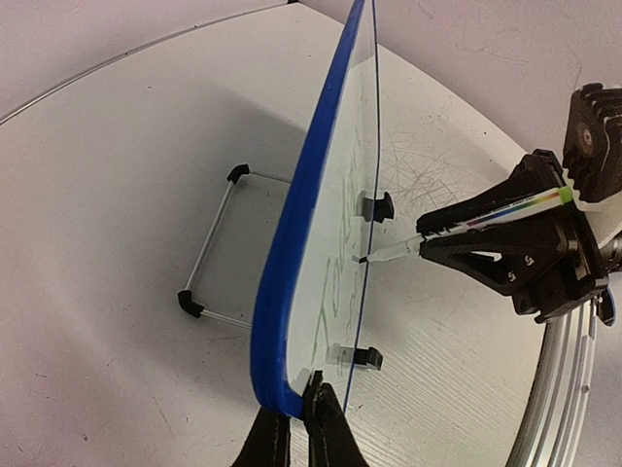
Q1. Taking depth into account, what's the distance between the spot at pixel column 508, row 82 and the spot at pixel column 142, row 116?
A: 37.8 cm
B: 64.8 cm
C: 22.1 cm
A1. B: 64.8 cm

Q2. What's the depth of the spot at pixel column 71, row 275 in this frame?
A: 36.7 cm
B: 23.8 cm
C: 15.4 cm
D: 56.5 cm
A2. B: 23.8 cm

Q3. Say how far the spot at pixel column 71, row 275 is from the spot at pixel column 550, row 146.
A: 54.5 cm
B: 175.0 cm
C: 118.6 cm
D: 80.4 cm
A3. D: 80.4 cm

Q4. If you measured straight from the spot at pixel column 500, row 174 to the spot at pixel column 331, row 53 with a ruler, what would you get?
A: 36.3 cm
B: 53.8 cm
C: 79.6 cm
A4. A: 36.3 cm

Q5. How much distance separates the camera from the spot at pixel column 500, row 174?
A: 34.1 cm
B: 68.2 cm
C: 48.3 cm
D: 96.4 cm
A5. C: 48.3 cm

